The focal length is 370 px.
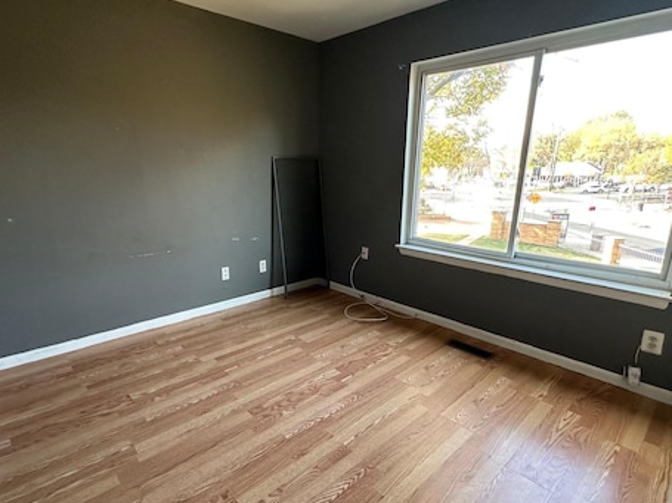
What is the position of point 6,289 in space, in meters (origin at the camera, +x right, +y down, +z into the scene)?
(-2.09, 0.25, 2.20)

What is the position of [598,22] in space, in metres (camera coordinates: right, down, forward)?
(1.45, -1.26, 2.19)

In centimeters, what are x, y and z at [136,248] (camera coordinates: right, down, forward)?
(-154, -2, 274)

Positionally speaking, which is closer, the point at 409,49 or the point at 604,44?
the point at 604,44

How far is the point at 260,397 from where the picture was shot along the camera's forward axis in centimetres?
207

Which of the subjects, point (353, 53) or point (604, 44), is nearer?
point (604, 44)

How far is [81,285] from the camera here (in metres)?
2.51

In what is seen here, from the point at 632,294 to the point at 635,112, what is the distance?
1.01 metres

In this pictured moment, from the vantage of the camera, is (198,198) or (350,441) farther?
(198,198)

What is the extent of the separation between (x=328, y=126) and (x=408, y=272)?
1662 mm

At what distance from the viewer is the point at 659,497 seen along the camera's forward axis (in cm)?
154

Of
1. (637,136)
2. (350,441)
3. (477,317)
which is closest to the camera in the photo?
(350,441)

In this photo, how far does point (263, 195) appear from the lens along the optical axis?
3470 millimetres

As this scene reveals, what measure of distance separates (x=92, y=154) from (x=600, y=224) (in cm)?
331

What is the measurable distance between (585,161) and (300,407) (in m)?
2.25

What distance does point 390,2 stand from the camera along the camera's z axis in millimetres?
2778

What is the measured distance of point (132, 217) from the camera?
2.69m

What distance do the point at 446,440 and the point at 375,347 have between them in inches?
37.9

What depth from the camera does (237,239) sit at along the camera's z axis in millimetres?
3348

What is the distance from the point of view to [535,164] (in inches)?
101

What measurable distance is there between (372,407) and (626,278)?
1.70 m

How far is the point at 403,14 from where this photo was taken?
2993mm

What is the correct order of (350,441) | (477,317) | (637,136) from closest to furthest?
(350,441) < (637,136) < (477,317)
